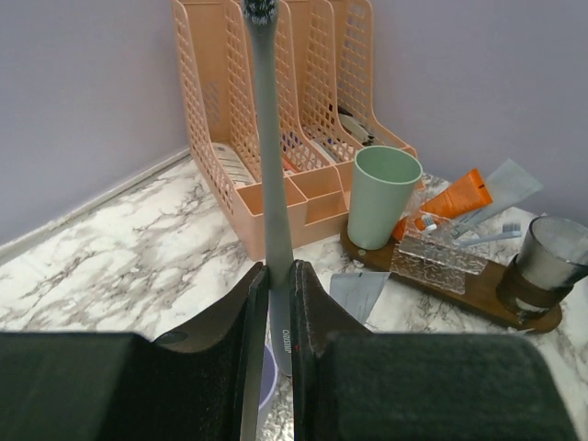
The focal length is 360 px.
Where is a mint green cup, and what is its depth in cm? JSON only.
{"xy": [380, 181], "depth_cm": 42.3}
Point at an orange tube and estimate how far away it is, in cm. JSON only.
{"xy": [466, 195], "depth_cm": 43.1}
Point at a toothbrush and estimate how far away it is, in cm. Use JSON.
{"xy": [264, 55], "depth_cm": 9.9}
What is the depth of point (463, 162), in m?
0.729
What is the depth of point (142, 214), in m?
0.576
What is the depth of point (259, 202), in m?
0.532
